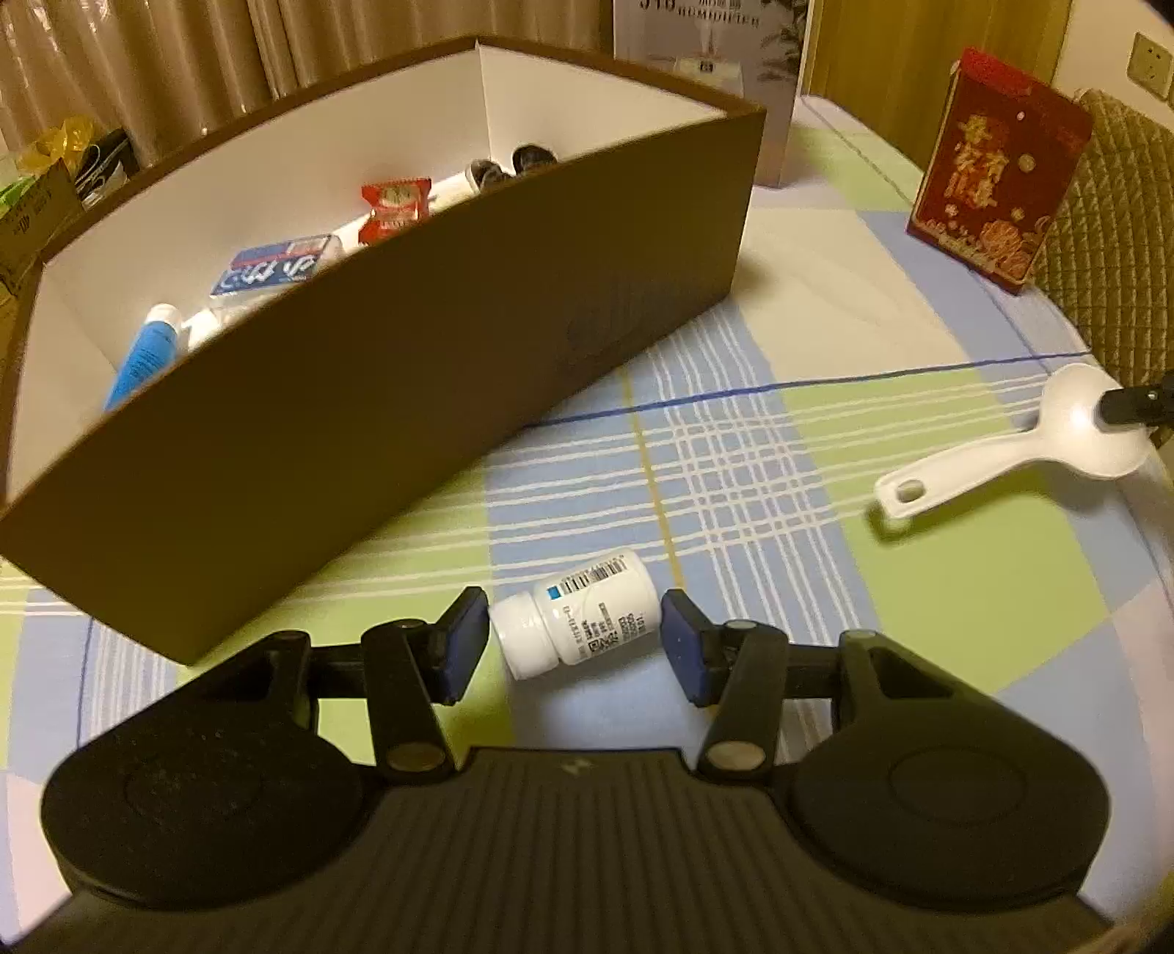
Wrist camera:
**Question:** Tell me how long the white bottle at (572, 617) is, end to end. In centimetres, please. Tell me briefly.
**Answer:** About 4.4 cm, I think.

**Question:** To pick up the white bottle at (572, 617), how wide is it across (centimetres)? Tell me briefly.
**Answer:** About 2.4 cm.

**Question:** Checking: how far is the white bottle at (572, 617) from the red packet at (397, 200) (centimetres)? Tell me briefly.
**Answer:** Around 30.9 cm, point to point.

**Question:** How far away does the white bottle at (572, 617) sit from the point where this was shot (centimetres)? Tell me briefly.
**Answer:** Somewhere near 14.1 cm.

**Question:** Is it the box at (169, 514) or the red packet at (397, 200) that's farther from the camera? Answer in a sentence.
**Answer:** It would be the red packet.

